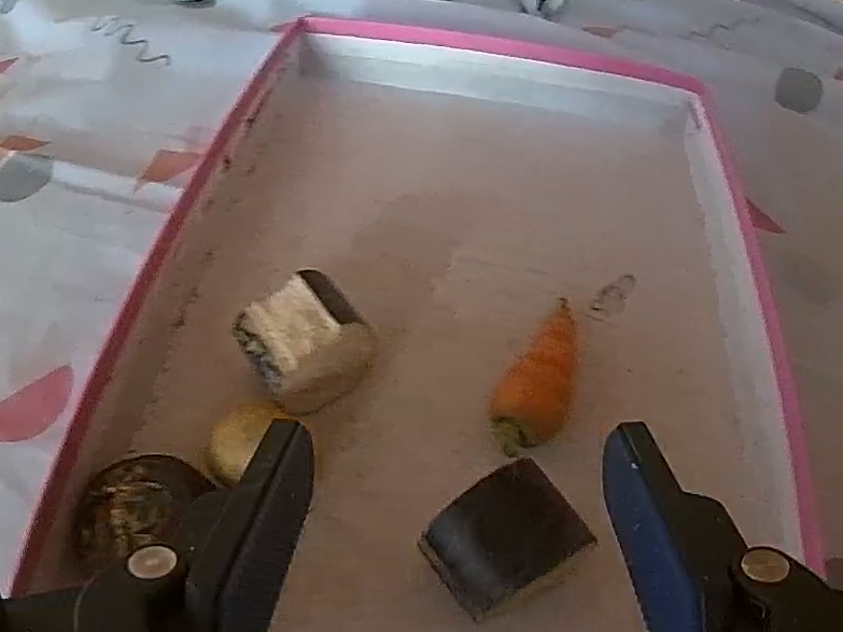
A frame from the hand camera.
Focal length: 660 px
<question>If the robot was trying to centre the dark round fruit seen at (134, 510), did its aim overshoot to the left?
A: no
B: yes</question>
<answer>A</answer>
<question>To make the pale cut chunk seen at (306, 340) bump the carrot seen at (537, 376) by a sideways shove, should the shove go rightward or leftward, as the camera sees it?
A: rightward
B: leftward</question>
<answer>A</answer>
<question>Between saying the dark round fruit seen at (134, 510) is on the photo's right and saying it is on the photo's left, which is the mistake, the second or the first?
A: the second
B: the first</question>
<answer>B</answer>
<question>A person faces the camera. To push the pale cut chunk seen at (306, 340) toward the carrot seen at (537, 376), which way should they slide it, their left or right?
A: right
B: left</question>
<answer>B</answer>
